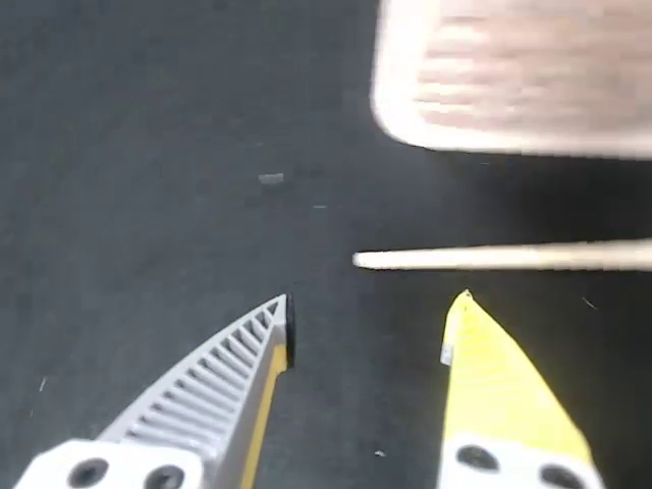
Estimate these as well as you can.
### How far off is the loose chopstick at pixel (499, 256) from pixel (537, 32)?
9 centimeters.

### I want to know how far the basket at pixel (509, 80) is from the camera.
18 centimeters.

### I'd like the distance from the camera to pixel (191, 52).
19 centimeters.

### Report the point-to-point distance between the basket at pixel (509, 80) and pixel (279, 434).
16 centimeters.

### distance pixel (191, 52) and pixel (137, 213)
7 centimeters.

